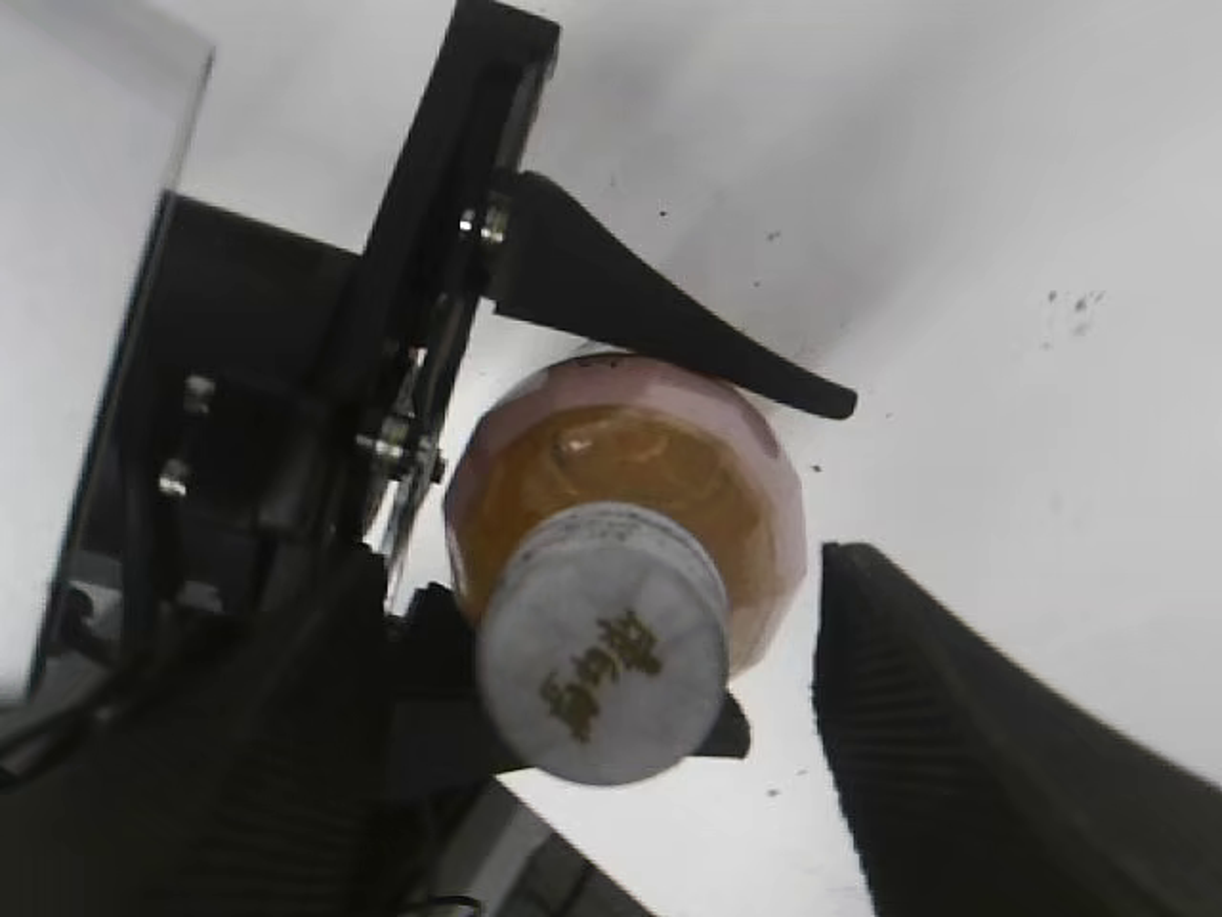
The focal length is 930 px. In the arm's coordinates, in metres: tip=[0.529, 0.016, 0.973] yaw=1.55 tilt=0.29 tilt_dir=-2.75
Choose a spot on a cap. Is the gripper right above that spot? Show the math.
Cap: pixel (600, 667)
Going straight down, the gripper lands at: (606, 618)
Error right in the picture ≈ 0.001 m
Error up in the picture ≈ 0.001 m
Picture right, in the arm's axes = (cos(yaw), sin(yaw)) = (cos(1.55), sin(1.55)) = (0.021, 1.000)
Picture up, in the arm's axes = (-sin(yaw), cos(yaw)) = (-1.000, 0.021)
Move = error right × picture right + error up × picture up = 0.001 × (0.021, 1.000) + 0.001 × (-1.000, 0.021) = (-0.001, 0.001) m
Target = tip + move = (0.529, 0.016) + (-0.001, 0.001) = (0.528, 0.017) m
Distance to move = √((-0.001)² + 0.001²) = 0.001 m
Lined up (within 0.02 m)? 0.001 < 0.02, so yes
